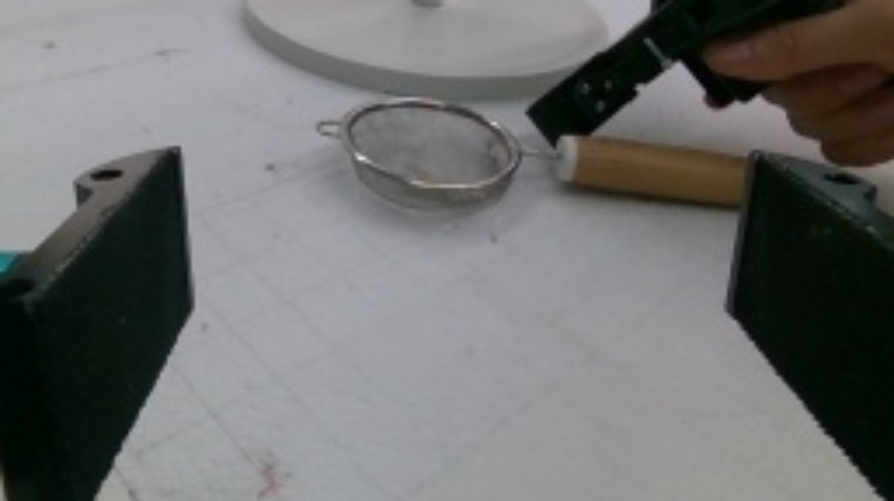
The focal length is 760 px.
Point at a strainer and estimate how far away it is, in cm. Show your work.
Pixel: (436, 154)
Edge pixels: (349, 154), (721, 154)
Apparent size = 721 - 349 = 372 px
Real size ≈ 14.7 cm
Distance from the camera = focal length × real size / apparent size = 760 × 14.7 / 372 = 30.0 cm
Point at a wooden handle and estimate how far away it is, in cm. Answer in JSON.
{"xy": [690, 175], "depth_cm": 29.5}
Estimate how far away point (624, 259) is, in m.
0.265
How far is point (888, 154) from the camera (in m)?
0.298
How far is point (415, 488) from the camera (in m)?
0.179
